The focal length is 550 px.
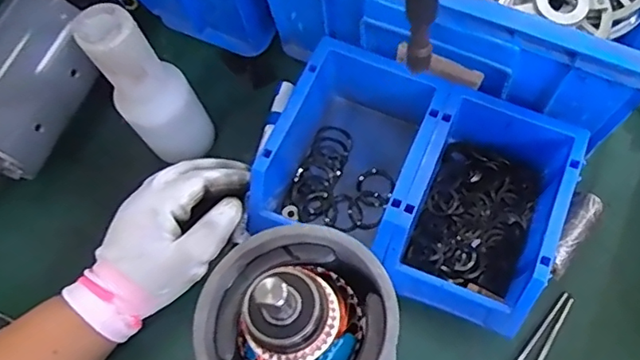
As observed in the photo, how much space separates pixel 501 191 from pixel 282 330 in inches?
11.47

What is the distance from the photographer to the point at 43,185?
50.4cm

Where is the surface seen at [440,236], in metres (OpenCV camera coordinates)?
(0.095, 0.044, 0.422)

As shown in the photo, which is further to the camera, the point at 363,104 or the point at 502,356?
the point at 363,104

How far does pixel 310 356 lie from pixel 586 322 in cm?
27.8

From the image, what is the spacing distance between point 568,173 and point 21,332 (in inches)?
15.14

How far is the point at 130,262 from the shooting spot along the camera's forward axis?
401 mm

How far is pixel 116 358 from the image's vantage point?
426 millimetres

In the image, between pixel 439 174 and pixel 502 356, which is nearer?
pixel 502 356

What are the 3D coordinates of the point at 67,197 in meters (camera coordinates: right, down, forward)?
(-0.219, 0.016, 0.516)

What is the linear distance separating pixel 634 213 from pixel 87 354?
42.4 cm

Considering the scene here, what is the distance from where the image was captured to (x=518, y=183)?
42.8 centimetres

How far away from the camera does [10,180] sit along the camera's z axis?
1.605 ft

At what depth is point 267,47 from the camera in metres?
0.512

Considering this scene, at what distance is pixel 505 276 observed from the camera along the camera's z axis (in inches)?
16.02

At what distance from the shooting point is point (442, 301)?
15.13 inches

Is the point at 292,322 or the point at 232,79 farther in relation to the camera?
the point at 232,79

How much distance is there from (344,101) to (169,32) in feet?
0.613

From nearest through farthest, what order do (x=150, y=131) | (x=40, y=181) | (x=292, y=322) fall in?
(x=292, y=322) < (x=150, y=131) < (x=40, y=181)

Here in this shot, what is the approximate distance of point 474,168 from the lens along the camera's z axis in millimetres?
431

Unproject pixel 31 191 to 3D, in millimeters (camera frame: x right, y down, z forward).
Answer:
(-242, 10, 502)

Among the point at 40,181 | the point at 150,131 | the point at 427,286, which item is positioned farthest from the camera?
the point at 40,181

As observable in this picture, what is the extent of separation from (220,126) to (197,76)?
0.179 ft
